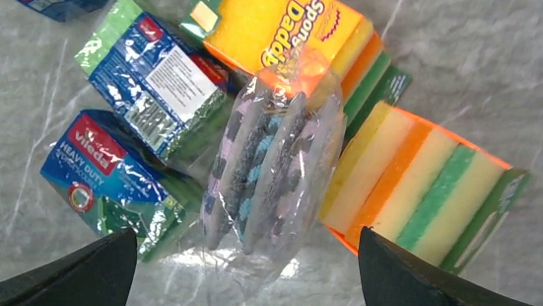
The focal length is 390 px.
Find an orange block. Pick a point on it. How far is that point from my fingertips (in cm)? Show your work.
Where the fingertips would meet: pixel (245, 240), depth: about 14.9 cm
Orange block: pixel (421, 130), depth: about 18.6 cm
Forward = object depth - fingertip depth = 18.6 - 14.9 = 3.7 cm
Right of the fingertips: about 8.3 cm
Down from the fingertips: about -4.8 cm
Distance = sqrt(forward^2 + right^2 + down^2) = sqrt(3.7^2 + 8.3^2 + (-4.8)^2) = 10.3 cm
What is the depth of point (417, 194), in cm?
18.4
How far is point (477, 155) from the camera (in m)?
0.17
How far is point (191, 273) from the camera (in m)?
0.37
